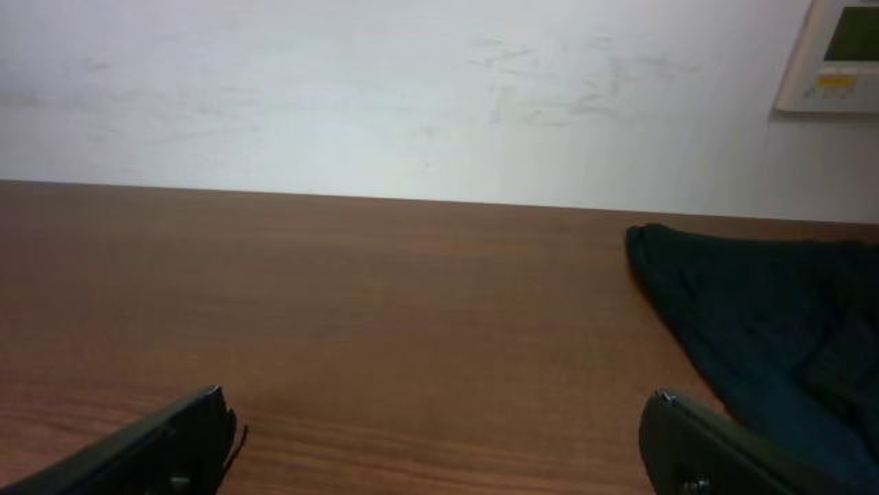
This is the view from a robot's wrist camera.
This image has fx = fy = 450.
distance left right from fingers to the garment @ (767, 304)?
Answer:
0.297 m to the right
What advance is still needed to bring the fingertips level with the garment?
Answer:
0.272 m
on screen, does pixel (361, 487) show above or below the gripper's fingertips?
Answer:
below
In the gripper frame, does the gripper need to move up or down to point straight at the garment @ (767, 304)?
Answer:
down
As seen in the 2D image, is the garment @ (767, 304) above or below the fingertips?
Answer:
above
